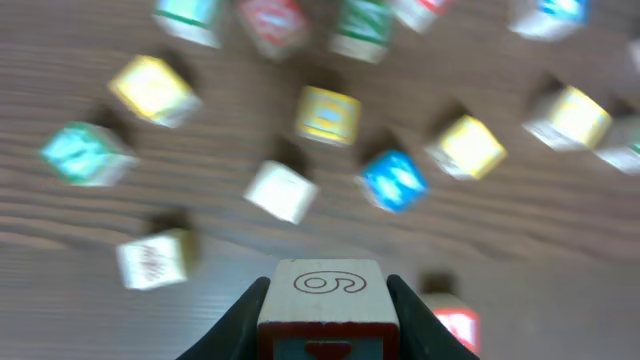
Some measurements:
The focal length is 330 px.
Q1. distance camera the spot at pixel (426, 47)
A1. 250 mm

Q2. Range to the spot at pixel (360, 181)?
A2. 244 mm

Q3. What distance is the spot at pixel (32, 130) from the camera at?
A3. 225 mm

